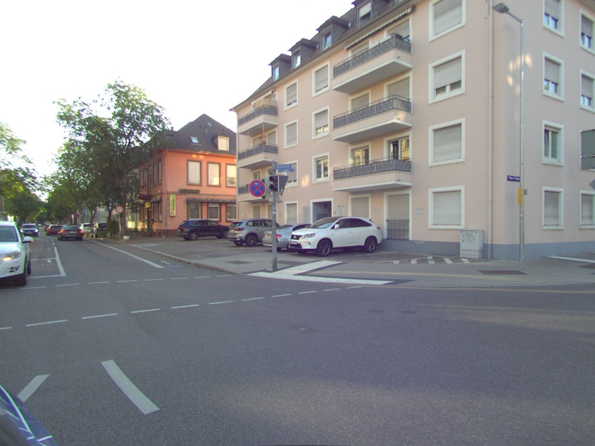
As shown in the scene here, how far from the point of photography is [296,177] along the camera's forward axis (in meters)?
25.0

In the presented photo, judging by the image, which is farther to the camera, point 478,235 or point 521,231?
point 478,235

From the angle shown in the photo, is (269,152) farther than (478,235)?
Yes

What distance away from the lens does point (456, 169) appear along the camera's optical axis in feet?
49.0

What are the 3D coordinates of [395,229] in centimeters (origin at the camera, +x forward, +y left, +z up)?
(1779, -472, -33)

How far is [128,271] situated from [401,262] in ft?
31.1

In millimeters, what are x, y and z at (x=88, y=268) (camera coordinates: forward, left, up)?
(13478, 7432, -1561)

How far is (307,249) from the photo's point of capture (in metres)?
15.5

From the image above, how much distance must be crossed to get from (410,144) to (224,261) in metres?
9.71

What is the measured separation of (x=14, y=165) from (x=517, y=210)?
57142mm

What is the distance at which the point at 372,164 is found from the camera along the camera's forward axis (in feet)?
56.8

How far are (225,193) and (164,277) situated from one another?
2836 cm

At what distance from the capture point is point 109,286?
9.26m

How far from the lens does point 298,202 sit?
2478 cm

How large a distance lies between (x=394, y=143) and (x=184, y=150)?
78.6 ft

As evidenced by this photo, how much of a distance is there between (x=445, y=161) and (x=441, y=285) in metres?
7.59

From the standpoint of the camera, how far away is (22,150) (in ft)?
157

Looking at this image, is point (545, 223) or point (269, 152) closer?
point (545, 223)

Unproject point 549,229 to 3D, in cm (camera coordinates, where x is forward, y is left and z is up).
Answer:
(1476, -1024, -25)

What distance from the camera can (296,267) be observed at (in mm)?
12868

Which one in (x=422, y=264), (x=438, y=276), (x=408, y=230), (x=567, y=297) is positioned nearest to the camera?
(x=567, y=297)

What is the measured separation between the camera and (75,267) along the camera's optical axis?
14.0 m

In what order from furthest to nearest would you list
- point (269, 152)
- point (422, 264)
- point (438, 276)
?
1. point (269, 152)
2. point (422, 264)
3. point (438, 276)
